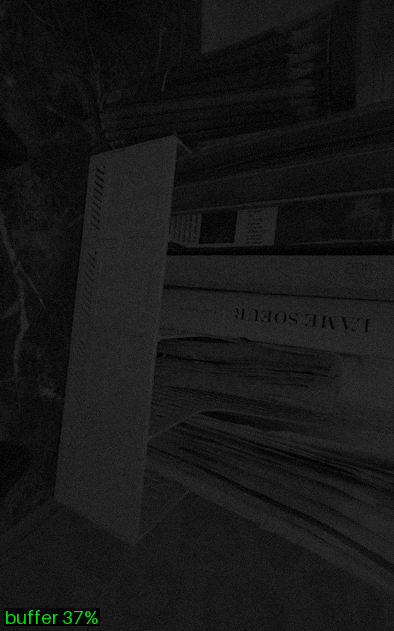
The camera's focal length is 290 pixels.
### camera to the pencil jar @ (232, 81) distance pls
~211 mm

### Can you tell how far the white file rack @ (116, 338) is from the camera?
~244 mm

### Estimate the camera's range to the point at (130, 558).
~319 mm

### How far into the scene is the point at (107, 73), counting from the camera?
~269 mm

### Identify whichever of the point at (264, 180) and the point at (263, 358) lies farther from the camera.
the point at (263, 358)

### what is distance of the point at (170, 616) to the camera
~274 mm

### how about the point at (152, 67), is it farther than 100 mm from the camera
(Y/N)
Y

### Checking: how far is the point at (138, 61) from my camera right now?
~303 mm

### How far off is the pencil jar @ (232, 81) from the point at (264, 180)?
~76 mm

